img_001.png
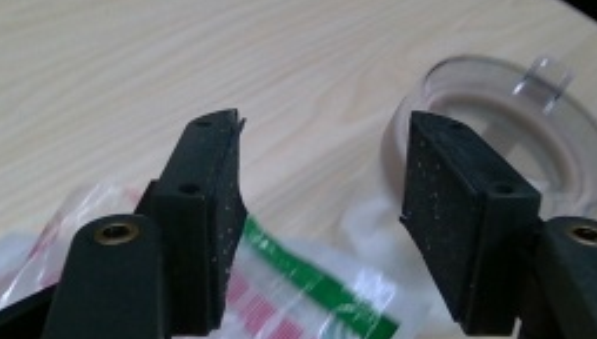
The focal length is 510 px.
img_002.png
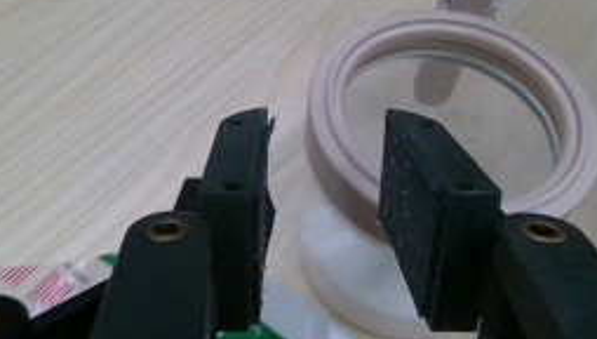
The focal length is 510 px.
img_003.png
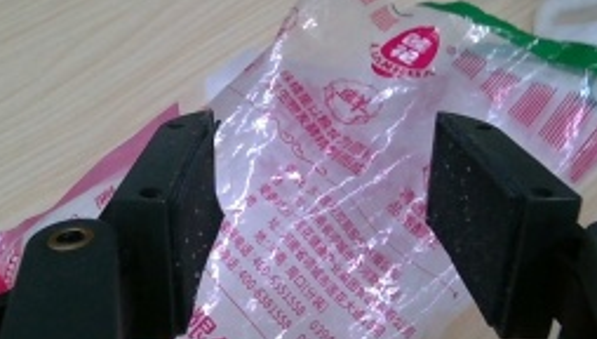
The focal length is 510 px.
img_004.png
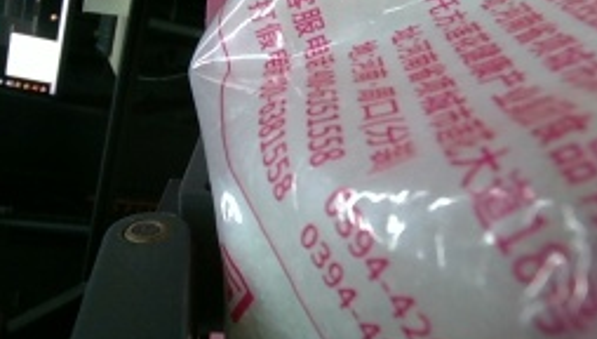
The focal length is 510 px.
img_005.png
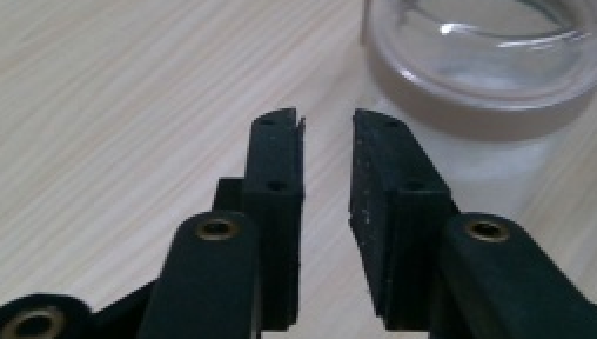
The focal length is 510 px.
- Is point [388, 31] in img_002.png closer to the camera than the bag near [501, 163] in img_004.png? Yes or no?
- no
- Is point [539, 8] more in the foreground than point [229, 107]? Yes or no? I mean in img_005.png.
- yes
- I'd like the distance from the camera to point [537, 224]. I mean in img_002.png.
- 7.4 centimeters
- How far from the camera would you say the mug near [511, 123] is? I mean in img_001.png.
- 21.8 centimeters
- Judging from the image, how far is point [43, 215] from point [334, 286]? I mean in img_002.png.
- 13.1 centimeters
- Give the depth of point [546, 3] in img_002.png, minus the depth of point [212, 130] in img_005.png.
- 4.1 centimeters
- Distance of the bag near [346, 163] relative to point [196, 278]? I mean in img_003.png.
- 8.1 centimeters
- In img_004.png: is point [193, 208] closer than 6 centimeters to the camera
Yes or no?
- no
